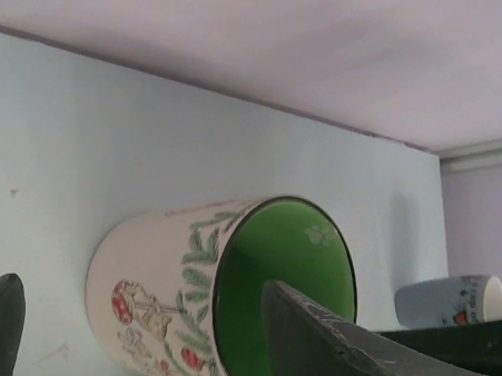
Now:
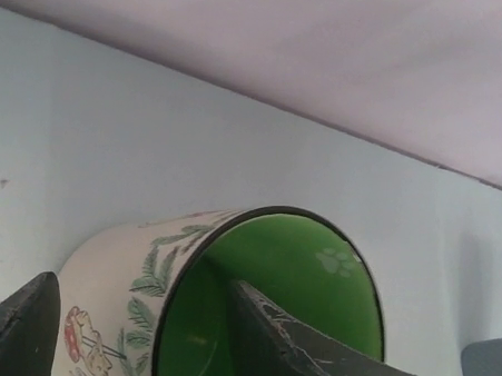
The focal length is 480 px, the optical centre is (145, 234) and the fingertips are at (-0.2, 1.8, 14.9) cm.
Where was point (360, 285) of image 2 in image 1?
[337, 252]
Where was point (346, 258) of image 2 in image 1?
[328, 232]
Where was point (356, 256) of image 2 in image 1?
[336, 230]
